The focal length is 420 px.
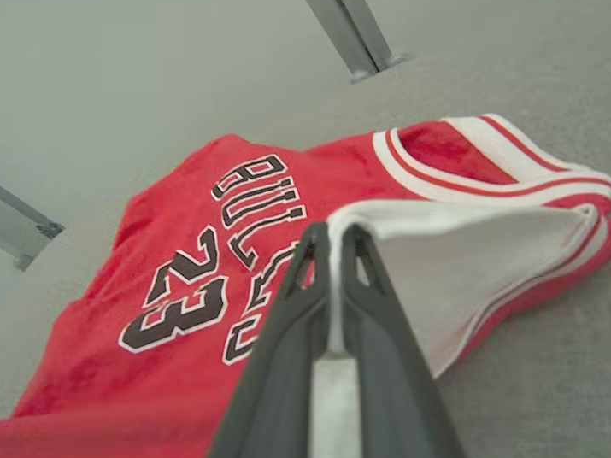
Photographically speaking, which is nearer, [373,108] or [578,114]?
[578,114]

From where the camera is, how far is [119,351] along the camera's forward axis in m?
0.293

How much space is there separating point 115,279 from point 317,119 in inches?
8.84

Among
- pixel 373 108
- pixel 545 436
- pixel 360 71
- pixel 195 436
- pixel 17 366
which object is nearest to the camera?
pixel 545 436

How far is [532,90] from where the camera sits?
250mm

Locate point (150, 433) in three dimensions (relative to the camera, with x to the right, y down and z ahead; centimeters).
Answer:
(-7.9, 10.4, 22.4)

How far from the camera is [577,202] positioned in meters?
0.175

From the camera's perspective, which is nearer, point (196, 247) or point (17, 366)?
point (196, 247)

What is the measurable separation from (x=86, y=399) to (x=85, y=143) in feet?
2.551

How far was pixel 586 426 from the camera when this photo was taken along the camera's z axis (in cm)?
14.4

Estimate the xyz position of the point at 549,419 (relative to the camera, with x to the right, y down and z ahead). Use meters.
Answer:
(0.088, 0.069, 0.152)

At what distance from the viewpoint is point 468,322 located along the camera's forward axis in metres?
0.154

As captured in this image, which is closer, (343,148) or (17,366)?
(343,148)

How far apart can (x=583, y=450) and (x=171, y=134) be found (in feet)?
2.797

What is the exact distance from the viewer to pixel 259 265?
27.1 centimetres

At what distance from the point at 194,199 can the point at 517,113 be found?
254mm

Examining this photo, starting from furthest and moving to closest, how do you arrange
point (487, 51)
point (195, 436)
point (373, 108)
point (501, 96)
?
point (373, 108)
point (487, 51)
point (501, 96)
point (195, 436)

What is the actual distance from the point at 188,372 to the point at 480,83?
0.887 ft

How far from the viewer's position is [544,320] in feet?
0.561

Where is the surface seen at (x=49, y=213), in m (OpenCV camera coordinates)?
(-0.698, -0.044, 1.163)

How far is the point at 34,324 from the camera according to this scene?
1.502ft

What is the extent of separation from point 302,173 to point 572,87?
17.2cm

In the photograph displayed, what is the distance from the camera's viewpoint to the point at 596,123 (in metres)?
0.210
